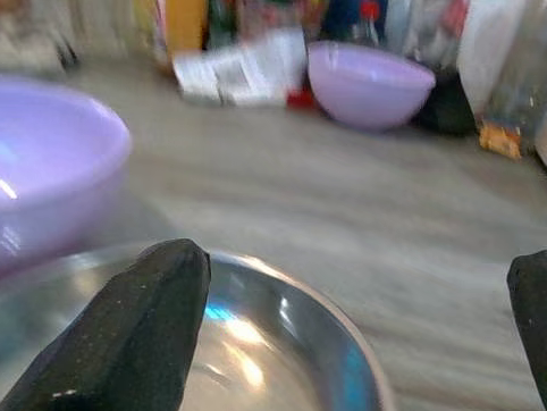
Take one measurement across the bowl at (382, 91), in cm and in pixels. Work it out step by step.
True size ≈ 12.3 cm
Edge pixels: (310, 78), (425, 99)
Apparent size = √((425 - 310)² + (99 - 78)²) = 117 px
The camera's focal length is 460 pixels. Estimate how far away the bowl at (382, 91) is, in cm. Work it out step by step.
Distance from the camera = focal length · true size / apparent size = 460 · 12.3 / 117 = 48.4 cm
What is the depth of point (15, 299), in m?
0.177
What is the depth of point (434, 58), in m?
0.566
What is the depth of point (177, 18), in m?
0.493
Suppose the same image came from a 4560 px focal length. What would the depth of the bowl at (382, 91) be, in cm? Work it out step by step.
Distance from the camera = focal length · true size / apparent size = 4560 · 12.3 / 117 = 479.4 cm
